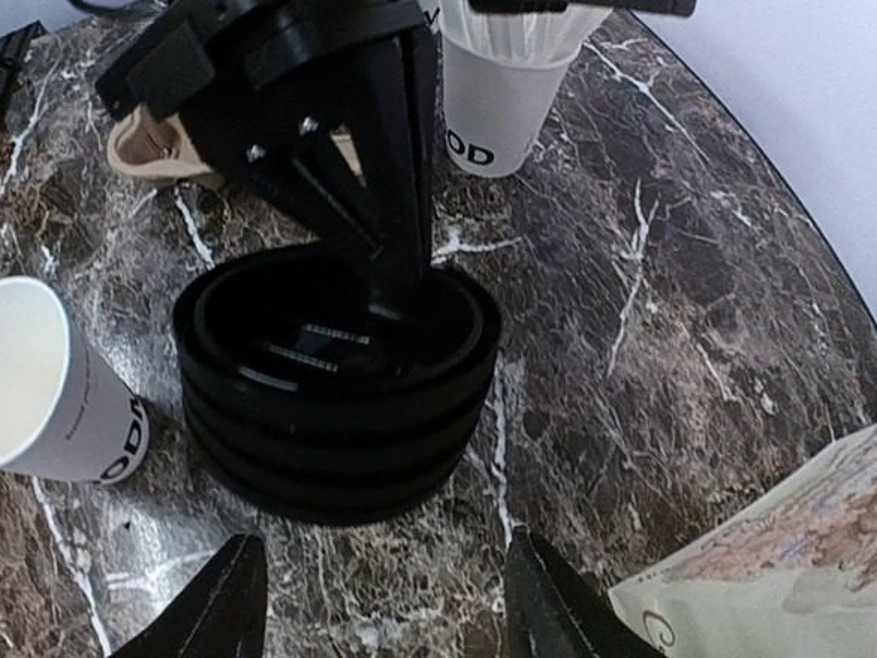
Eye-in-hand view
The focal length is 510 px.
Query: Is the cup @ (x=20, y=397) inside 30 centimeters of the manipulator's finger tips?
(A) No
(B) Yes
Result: B
